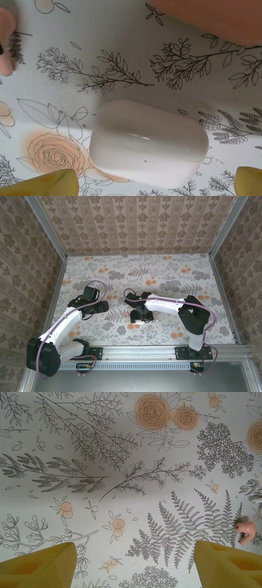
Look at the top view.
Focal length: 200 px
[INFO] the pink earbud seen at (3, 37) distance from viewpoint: 8 cm.
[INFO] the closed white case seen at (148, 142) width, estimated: 4 cm.
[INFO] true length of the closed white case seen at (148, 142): 6 cm.
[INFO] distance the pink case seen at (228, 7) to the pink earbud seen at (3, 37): 9 cm.
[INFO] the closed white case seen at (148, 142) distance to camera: 9 cm.
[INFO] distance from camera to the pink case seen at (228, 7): 7 cm.
